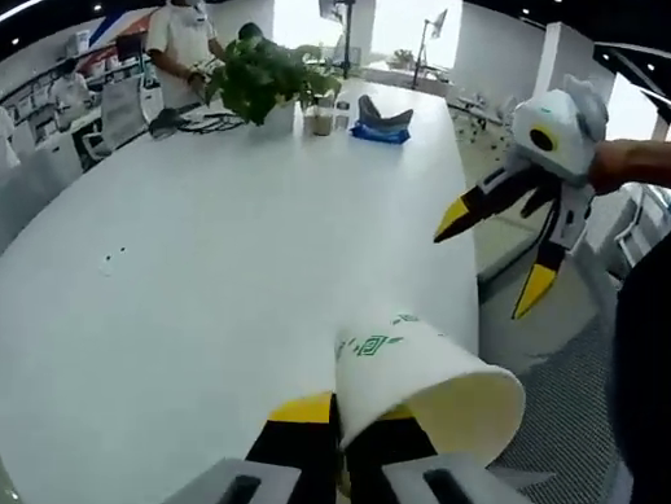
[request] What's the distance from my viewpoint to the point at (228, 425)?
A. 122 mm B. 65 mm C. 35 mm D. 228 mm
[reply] D
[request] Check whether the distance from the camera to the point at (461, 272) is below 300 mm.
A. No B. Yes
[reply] A
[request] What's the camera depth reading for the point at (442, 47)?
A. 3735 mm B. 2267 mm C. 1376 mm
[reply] A
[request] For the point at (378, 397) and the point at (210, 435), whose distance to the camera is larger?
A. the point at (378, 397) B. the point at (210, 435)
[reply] B
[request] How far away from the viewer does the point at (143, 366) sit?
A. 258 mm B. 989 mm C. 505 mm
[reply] A
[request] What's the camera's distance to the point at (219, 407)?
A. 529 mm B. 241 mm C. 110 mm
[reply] B
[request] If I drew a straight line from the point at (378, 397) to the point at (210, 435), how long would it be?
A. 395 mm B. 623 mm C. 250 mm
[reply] C
